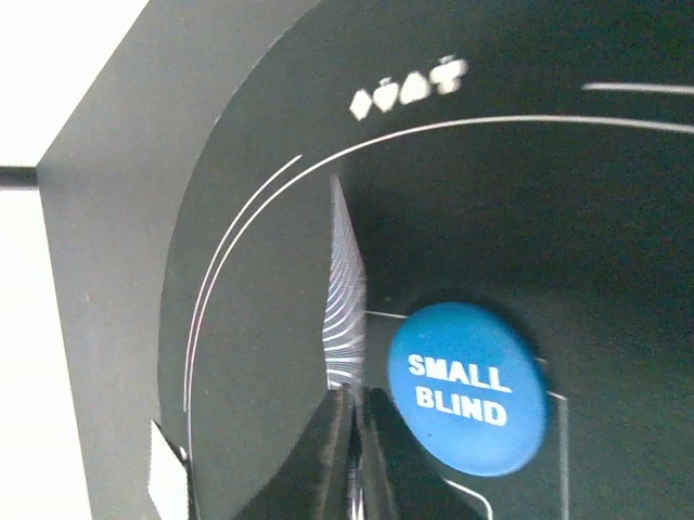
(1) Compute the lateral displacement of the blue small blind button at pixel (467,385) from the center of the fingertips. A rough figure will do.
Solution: My estimate is 31 millimeters to the right.
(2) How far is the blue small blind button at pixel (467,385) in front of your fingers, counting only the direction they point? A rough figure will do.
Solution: Around 17 millimeters to go.
